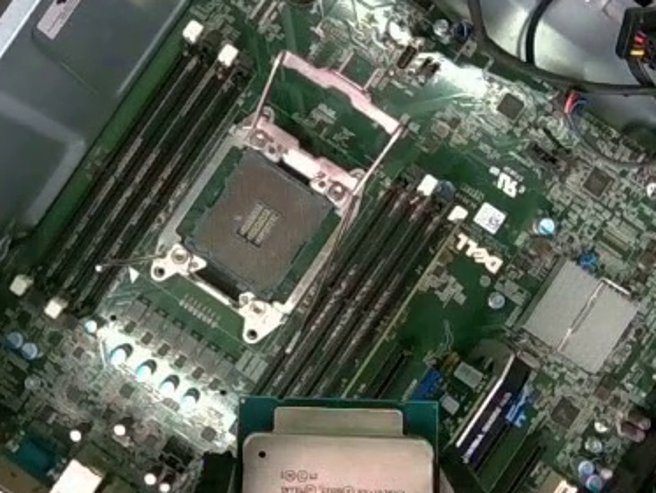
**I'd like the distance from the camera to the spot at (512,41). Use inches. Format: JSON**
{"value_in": 15}

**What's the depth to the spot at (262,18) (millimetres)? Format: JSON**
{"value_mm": 347}

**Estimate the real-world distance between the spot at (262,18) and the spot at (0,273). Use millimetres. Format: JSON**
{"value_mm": 182}

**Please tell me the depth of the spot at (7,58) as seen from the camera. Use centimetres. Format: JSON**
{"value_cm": 22}

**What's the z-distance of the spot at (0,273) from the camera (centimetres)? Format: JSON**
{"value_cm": 34}

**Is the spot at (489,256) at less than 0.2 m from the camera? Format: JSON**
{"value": false}

